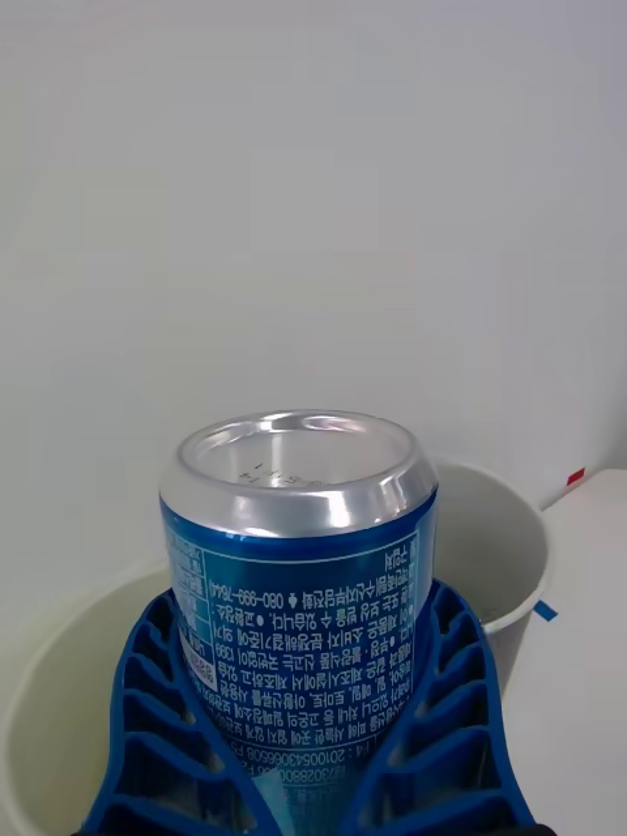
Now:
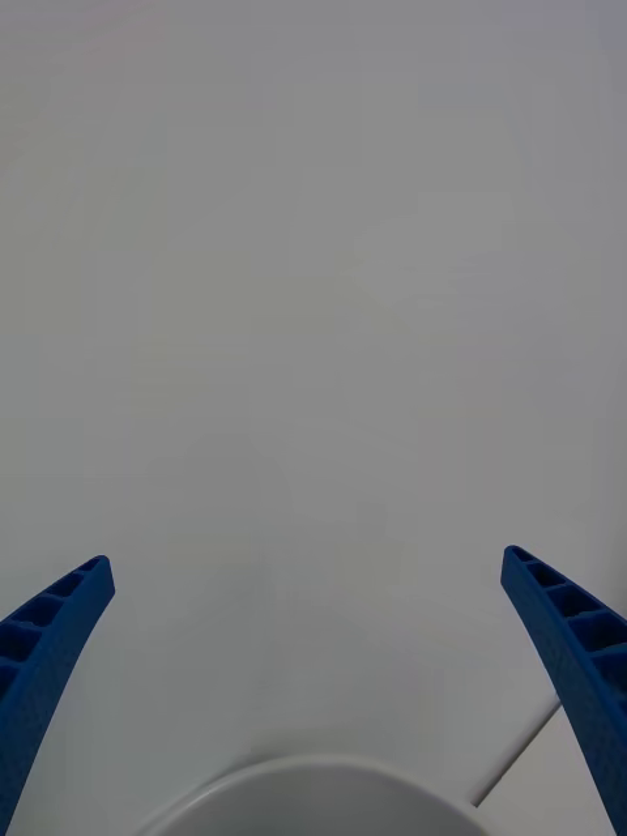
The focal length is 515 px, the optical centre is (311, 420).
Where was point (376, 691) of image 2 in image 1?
[441, 439]
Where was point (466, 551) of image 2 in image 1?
[500, 364]
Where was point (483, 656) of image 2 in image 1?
[509, 435]
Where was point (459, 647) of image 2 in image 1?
[493, 424]
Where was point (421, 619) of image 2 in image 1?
[469, 401]
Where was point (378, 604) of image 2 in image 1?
[444, 387]
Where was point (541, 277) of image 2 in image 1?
[561, 185]
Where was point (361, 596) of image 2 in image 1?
[435, 380]
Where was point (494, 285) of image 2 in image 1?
[526, 194]
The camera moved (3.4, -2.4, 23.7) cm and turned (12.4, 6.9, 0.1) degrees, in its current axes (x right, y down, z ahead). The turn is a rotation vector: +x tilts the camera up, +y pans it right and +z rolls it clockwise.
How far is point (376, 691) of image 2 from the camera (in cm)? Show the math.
Same point in image 1: (441, 439)
Lens distortion: small
Corrected for the turn = (441, 439) rotated by (-12.4, -6.9, -0.1) degrees = (380, 551)
Disparity in y = 551 − 691 = -140 px
Pixels from centre = 551 − 420 = 131 px
Depth = (focal length × move down − pixels from centre × move ahead) ÷ disparity = (515 × (-2.4) − 131 × 23.7) ÷ (-140) = (-1236 − 3104.7) ÷ (-140) = -4340.7 ÷ (-140) = 31.0 cm
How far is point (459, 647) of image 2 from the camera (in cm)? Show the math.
Same point in image 1: (493, 424)
Lens distortion: small
Corrected for the turn = (493, 424) rotated by (-12.4, -6.9, -0.1) degrees = (429, 535)
Disparity in y = 535 − 647 = -112 px
Pixels from centre = 535 − 420 = 115 px
Depth = (focal length × move down − pixels from centre × move ahead) ÷ disparity = (515 × (-2.4) − 115 × 23.7) ÷ (-112) = (-1236 − 2725.5) ÷ (-112) = -3961.5 ÷ (-112) = 35.4 cm
